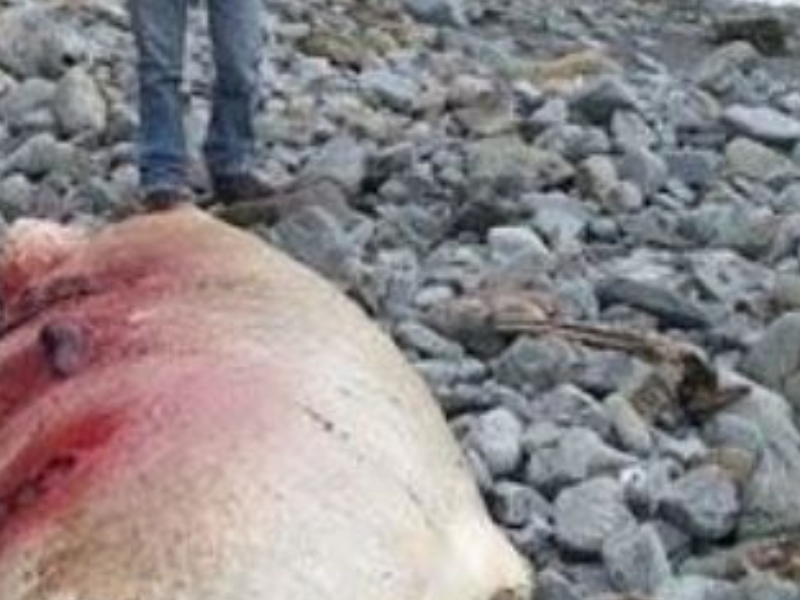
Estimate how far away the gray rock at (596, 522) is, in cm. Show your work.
Opposite edges: (550, 513), (632, 513)
Actual span ≈ 17.1 cm
Span in the image = 632 − 550 = 82 px
Focal length ≈ 2120 px
Distance from the camera = focal length × actual span ÷ span in the image = 2120 × 17.1 ÷ 82 = 442.1 cm
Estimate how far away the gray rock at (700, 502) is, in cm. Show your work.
Opposite edges: (659, 502), (741, 502)
Actual span ≈ 17.5 cm
Span in the image = 741 − 659 = 82 px
Distance from the camera = focal length × actual span ÷ span in the image = 2120 × 17.5 ÷ 82 = 452.4 cm
